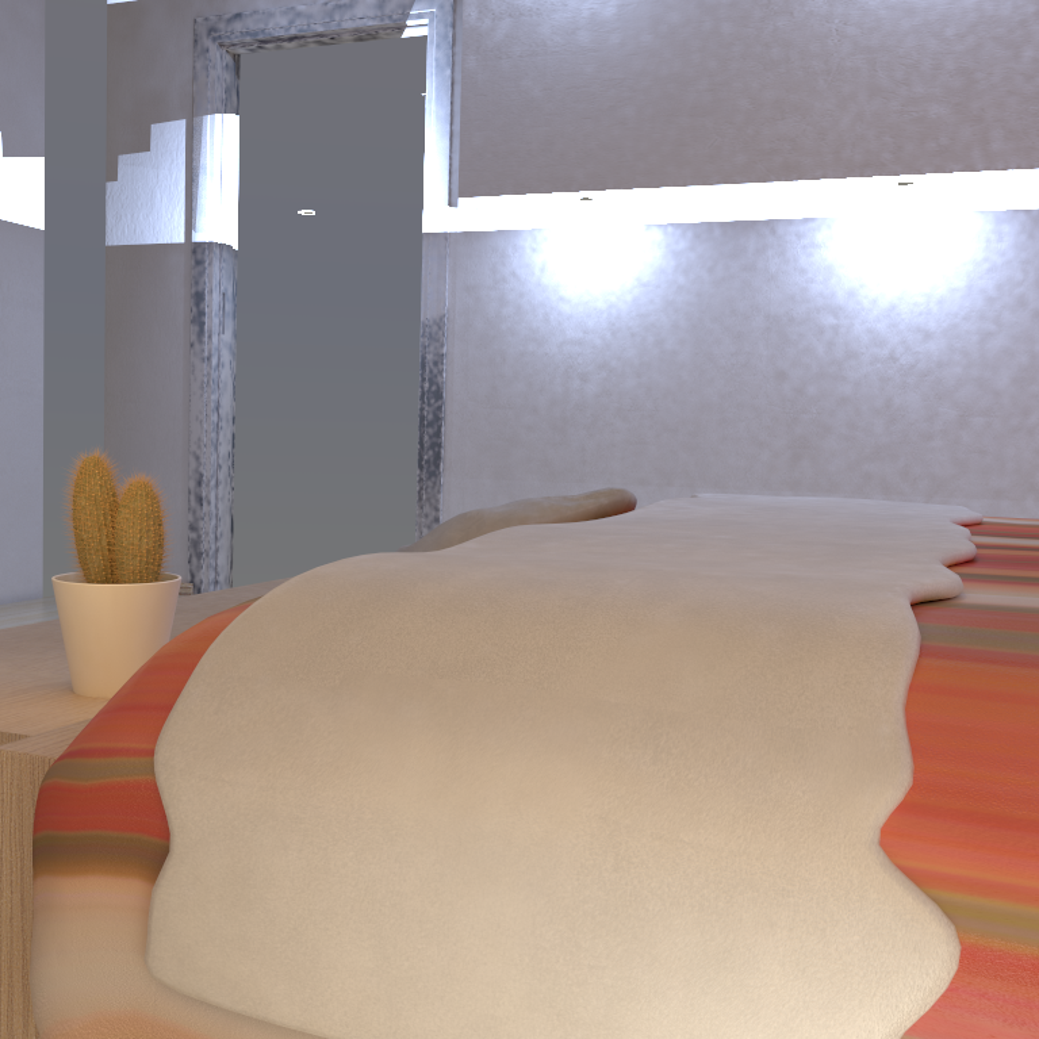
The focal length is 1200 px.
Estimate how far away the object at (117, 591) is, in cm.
139.1
